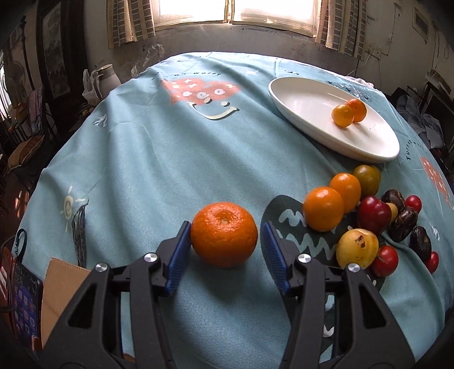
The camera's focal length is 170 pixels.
(1) For someone looking through this camera's viewfinder, is the white plate at (306, 113) on their left or right?
A) left B) right
Solution: B
(2) To slide the white plate at (306, 113) to the nearest side edge of the photo, which way should it move, right or left?
A) right B) left
Solution: A
